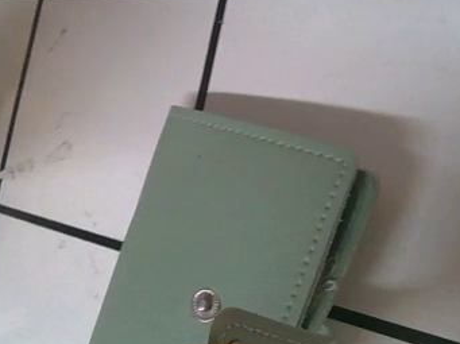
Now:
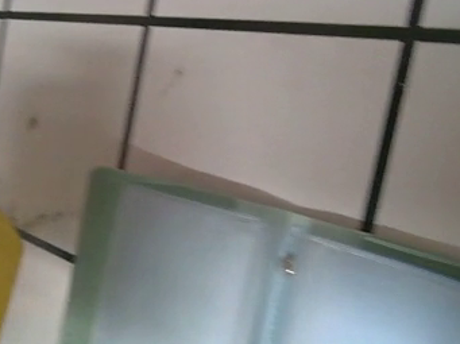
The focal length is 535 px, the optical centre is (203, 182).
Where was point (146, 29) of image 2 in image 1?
[40, 0]
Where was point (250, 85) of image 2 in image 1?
[115, 35]
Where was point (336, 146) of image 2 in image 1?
[174, 74]
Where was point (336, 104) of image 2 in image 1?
[175, 42]
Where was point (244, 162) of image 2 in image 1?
[109, 96]
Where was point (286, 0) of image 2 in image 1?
out of view
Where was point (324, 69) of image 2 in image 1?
[168, 17]
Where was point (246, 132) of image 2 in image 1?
[111, 72]
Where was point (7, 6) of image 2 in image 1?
out of view
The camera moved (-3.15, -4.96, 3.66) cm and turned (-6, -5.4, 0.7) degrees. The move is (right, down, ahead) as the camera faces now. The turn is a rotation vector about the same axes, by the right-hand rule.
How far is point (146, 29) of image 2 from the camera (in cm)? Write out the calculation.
Same point in image 1: (40, 0)
Lens distortion: small
With the camera's turn undone = (40, 0) rotated by (6, 5.4, -0.7) degrees = (86, -58)
Disparity in y = -58 − 29 = -87 px
Pixels from centre = -58 − 182 = -240 px
Depth = (focal length × move down − pixels from centre × move ahead) ÷ disparity = (535 × (-4.96) − (-240) × 3.66) ÷ (-87) = (-2653.6 − (-878.4)) ÷ (-87) = -1775.2 ÷ (-87) = 20.4 cm
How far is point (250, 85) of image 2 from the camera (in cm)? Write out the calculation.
Same point in image 1: (115, 35)
Lens distortion: small
With the camera's turn undone = (115, 35) rotated by (6, 5.4, -0.7) degrees = (162, -24)
Disparity in y = -24 − 85 = -109 px
Pixels from centre = -24 − 182 = -206 px
Depth = (focal length × move down − pixels from centre × move ahead) ÷ disparity = (535 × (-4.96) − (-206) × 3.66) ÷ (-109) = (-2653.6 − (-753.96)) ÷ (-109) = -1899.64 ÷ (-109) = 17.4 cm
